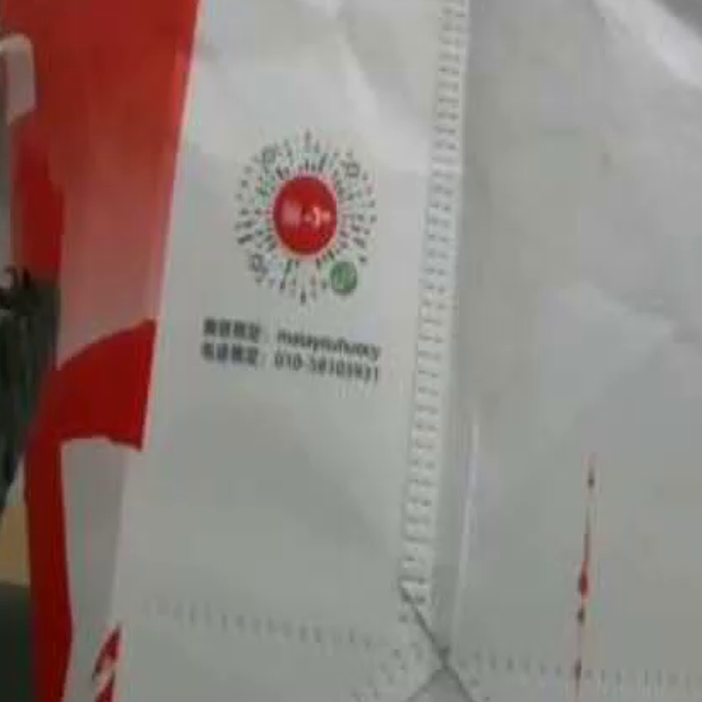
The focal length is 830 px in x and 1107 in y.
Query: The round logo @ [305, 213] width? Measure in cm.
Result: 4.6 cm
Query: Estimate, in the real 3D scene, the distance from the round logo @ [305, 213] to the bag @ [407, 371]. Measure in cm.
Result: 5.2 cm
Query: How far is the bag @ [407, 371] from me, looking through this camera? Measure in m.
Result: 0.267 m
